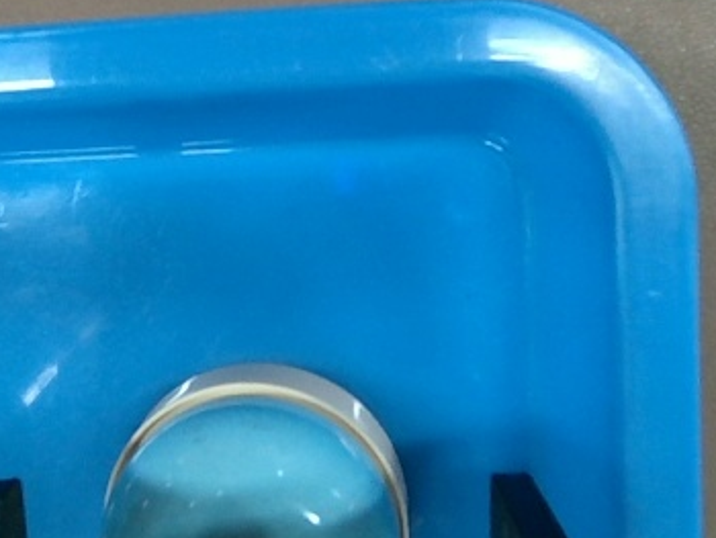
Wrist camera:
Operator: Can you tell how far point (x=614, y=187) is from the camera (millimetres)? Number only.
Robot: 138
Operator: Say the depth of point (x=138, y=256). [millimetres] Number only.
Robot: 172
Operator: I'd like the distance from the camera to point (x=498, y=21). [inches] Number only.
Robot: 5
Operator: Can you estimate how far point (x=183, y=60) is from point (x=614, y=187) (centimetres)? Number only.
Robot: 8
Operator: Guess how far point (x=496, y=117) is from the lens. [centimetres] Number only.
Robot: 15
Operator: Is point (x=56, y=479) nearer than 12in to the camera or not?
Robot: Yep
